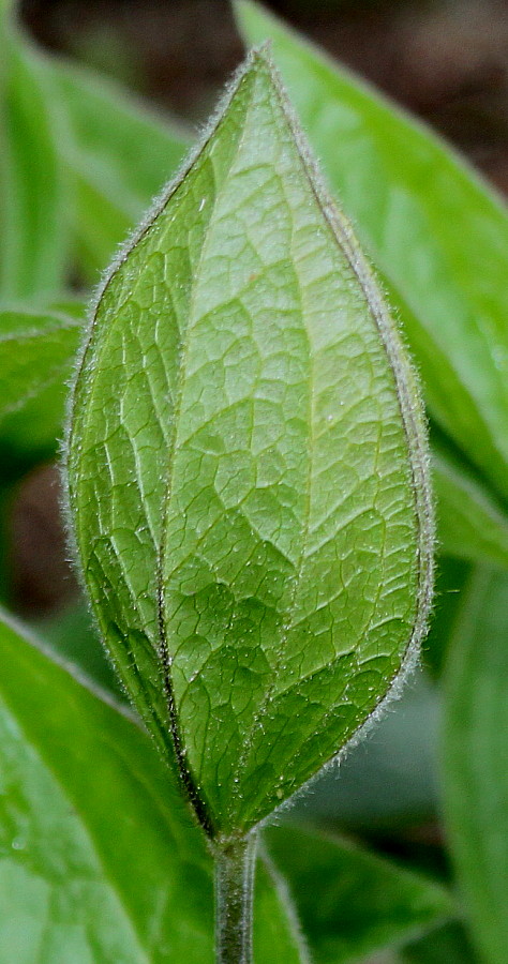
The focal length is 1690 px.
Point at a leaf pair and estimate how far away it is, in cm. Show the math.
Position in the image: (251, 470)
Opposite edges: (240, 74), (262, 818)
Span in the image = √((262 - 240)² + (818 - 74)²) = 744 px
True span ≈ 4.8 cm
Depth = focal length × true span / span in the image = 1690 × 4.8 / 744 = 10.9 cm
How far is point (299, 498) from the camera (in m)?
0.11
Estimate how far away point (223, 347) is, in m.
0.11
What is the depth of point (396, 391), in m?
0.11
